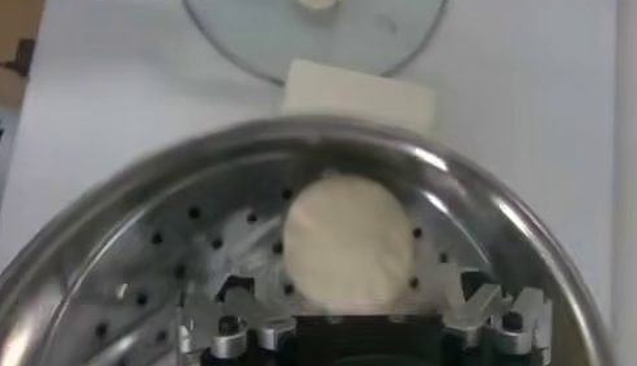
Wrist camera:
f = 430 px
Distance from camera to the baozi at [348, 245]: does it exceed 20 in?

No.

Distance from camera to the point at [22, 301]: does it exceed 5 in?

Yes.

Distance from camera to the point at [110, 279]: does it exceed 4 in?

Yes.

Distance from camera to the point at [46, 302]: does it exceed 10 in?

No.

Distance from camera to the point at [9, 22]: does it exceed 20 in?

Yes.

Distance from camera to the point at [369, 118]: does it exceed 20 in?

No.

